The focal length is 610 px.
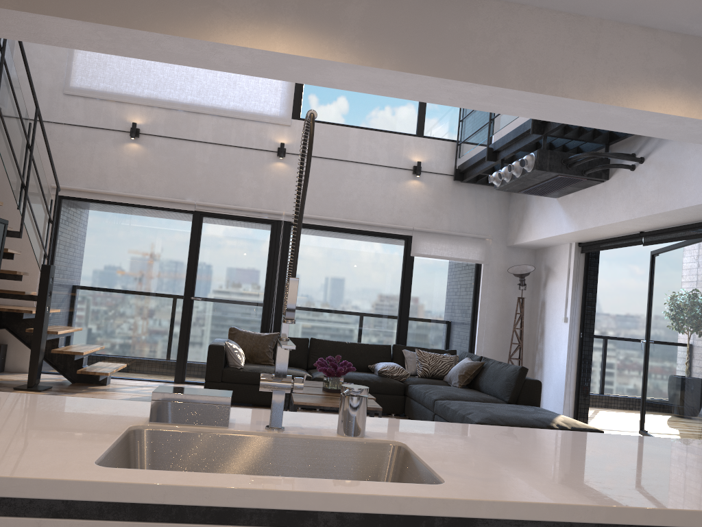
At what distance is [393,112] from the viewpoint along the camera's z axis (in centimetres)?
772

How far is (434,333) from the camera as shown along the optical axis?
25.2 feet

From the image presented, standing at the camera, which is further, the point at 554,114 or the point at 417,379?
the point at 417,379

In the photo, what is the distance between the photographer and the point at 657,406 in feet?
20.8

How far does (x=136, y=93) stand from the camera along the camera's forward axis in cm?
715

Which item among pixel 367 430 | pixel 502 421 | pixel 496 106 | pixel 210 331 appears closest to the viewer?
pixel 367 430

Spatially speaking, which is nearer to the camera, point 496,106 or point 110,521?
point 110,521

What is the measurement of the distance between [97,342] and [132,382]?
0.66 m

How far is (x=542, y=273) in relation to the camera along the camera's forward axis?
7.60 meters

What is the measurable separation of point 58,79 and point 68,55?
31 centimetres

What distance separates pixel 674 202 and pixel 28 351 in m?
6.65

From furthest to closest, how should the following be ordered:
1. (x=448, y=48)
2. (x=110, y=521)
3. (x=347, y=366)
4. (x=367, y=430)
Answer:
1. (x=347, y=366)
2. (x=448, y=48)
3. (x=367, y=430)
4. (x=110, y=521)

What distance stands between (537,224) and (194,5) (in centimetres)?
511

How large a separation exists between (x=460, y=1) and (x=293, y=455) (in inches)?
95.8

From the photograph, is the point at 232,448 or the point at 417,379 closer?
the point at 232,448

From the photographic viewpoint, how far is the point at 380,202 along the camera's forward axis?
7566 mm

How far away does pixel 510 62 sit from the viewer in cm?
306

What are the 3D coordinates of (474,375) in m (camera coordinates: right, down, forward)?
(1.25, 1.05, 6.20)

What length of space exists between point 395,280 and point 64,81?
4.55 m

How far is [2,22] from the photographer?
2.83m

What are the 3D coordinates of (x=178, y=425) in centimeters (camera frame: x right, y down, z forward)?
(-44, 39, 156)

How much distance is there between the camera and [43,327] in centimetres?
585

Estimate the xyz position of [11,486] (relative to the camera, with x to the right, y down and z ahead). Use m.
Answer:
(-0.57, 0.36, 1.03)
